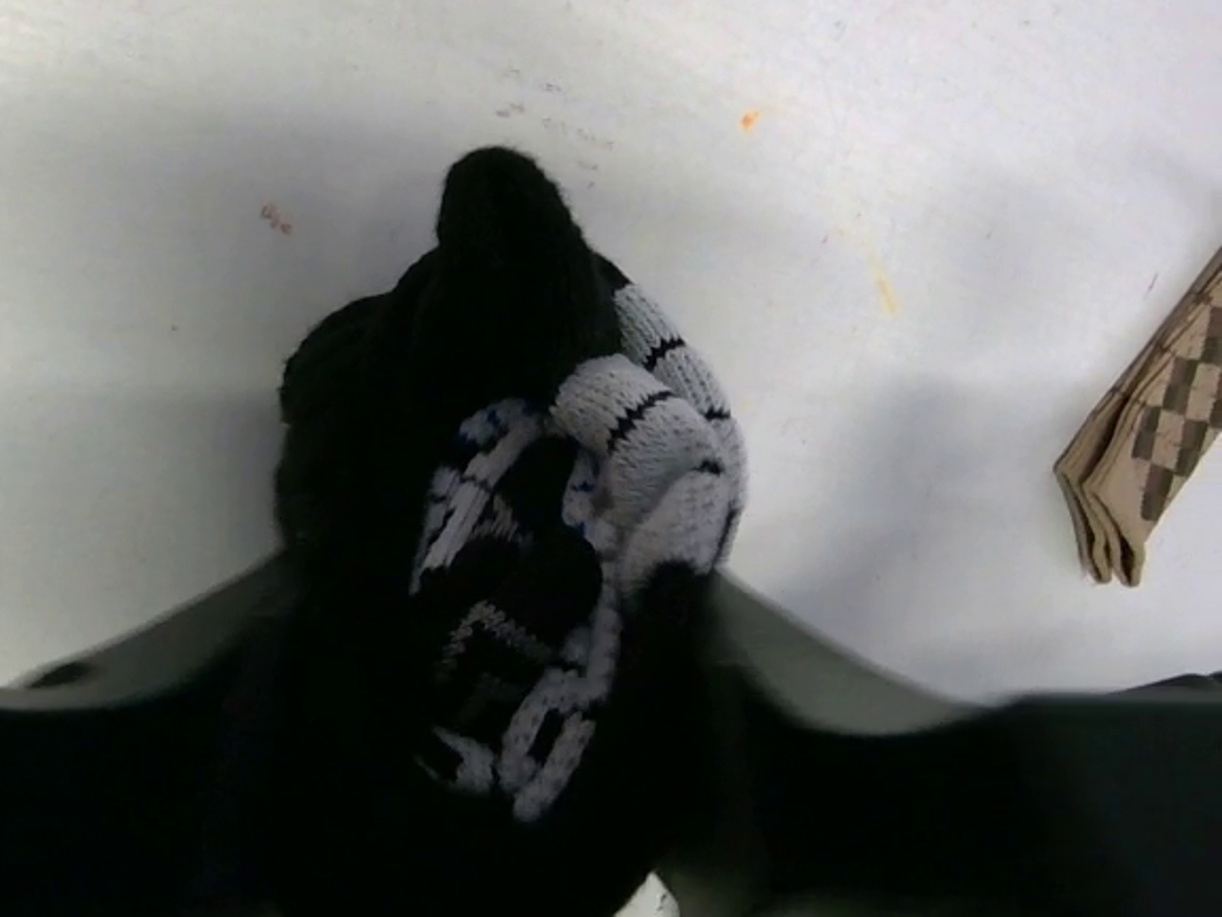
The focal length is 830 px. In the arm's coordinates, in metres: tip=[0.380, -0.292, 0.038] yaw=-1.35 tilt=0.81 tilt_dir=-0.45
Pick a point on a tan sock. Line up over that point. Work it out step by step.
Tan sock: at (1148, 433)
Where the gripper would land: (443, 484)
Error right in the picture ~ 0.287 m
Error up in the picture ~ -0.028 m (as if seen from straight overhead; perspective puts the point's pixel above the landing spot)
Picture right, in the arm's axes = (cos(yaw), sin(yaw)) = (cos(-1.35), sin(-1.35)) = (0.219, -0.976)
Picture up, in the arm's axes = (-sin(yaw), cos(yaw)) = (0.976, 0.219)
Move = error right * picture right + error up * picture up = 0.287 * (0.219, -0.976) + (-0.028) * (0.976, 0.219) = (0.036, -0.286) m
Target = tip + move = (0.380, -0.292) + (0.036, -0.286) = (0.416, -0.578) m
Distance to move = sqrt(0.036**2 + (-0.286)**2) = 0.288 m
Already lined up (within 0.02 m)? 0.288 >= 0.02, so no
